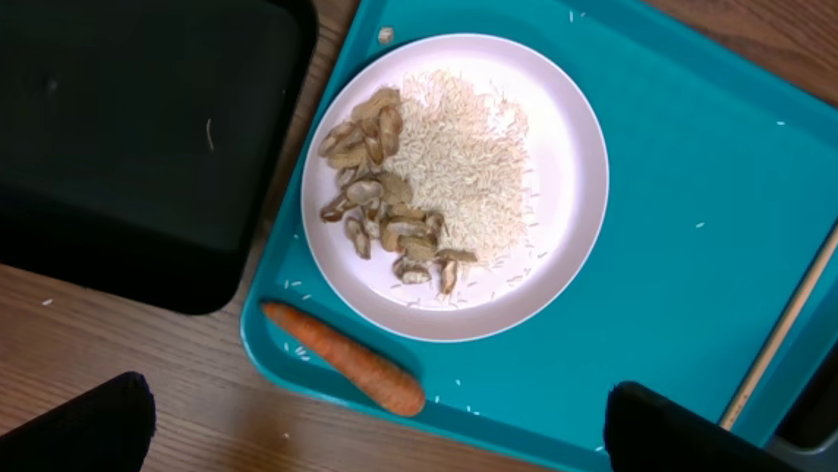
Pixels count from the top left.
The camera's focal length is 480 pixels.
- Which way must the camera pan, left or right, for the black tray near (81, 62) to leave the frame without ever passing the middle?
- Right
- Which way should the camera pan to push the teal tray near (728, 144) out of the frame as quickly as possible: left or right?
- Left
